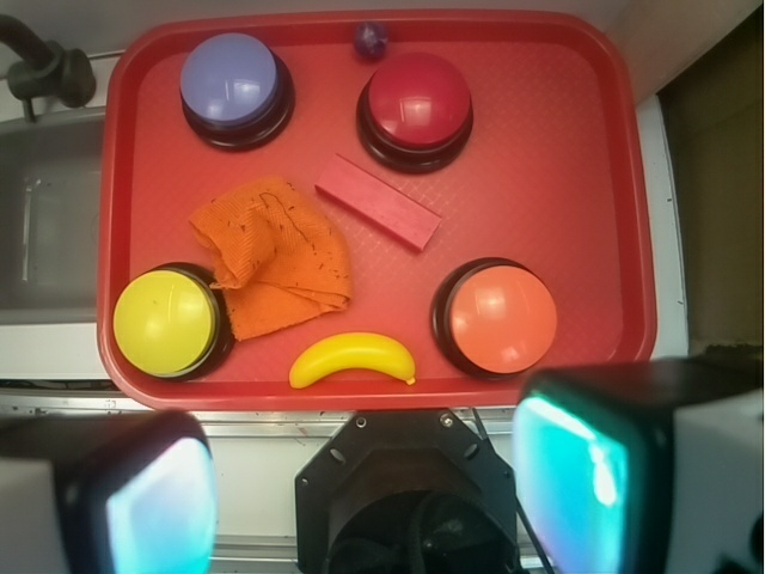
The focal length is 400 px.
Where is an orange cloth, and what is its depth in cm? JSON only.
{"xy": [273, 252], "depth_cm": 27.4}
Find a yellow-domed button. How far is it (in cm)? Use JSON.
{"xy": [167, 321], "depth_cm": 26.0}
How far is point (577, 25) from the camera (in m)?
0.307
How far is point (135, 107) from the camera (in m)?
0.307
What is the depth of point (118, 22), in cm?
29.7
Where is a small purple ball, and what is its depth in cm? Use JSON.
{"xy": [369, 41], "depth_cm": 29.6}
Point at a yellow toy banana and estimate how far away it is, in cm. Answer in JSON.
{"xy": [352, 358], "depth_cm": 28.0}
